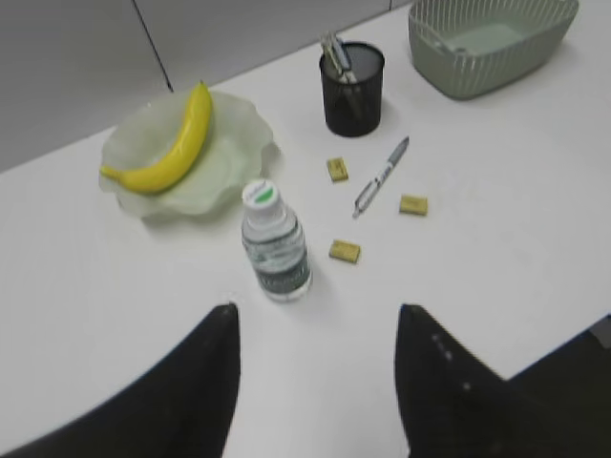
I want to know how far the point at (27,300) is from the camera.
21.5 inches
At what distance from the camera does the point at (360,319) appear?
19.4 inches
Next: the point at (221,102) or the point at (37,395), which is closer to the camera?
the point at (37,395)
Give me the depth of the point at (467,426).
2.8 inches
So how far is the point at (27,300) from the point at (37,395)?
4.6 inches
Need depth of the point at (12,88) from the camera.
23.5 inches
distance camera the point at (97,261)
22.3 inches
